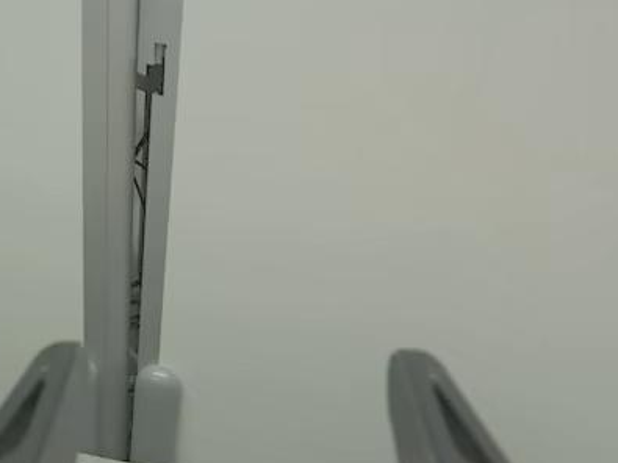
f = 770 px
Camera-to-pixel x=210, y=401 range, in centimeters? Depth: 63.1cm.
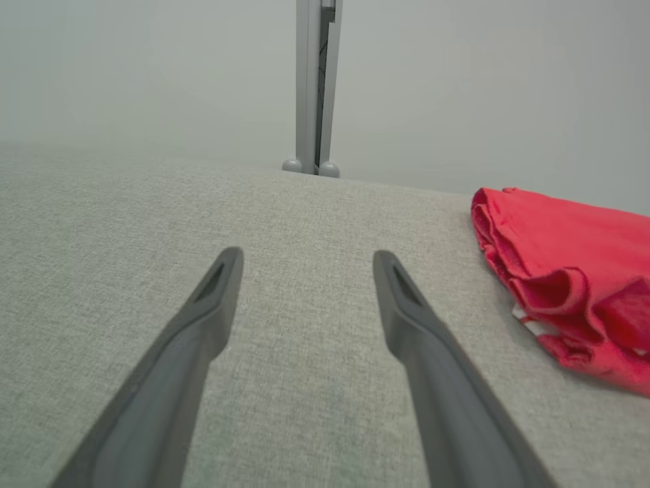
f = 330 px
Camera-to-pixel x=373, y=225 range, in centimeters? Depth: 25.8cm.
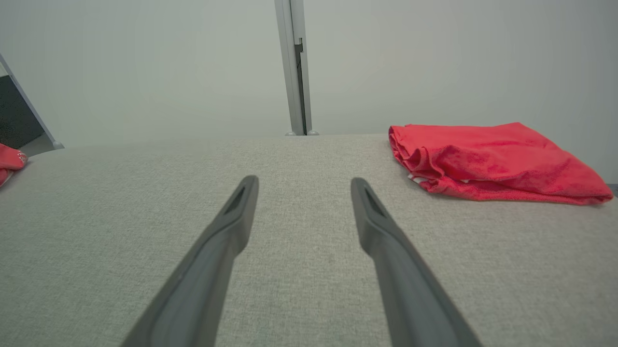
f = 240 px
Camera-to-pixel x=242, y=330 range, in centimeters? Depth: 16.4cm.
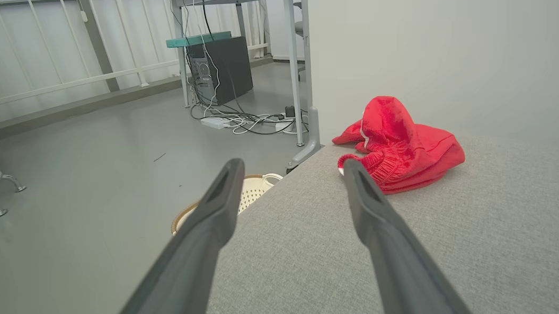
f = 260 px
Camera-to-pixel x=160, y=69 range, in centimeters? Depth: 285.1cm.
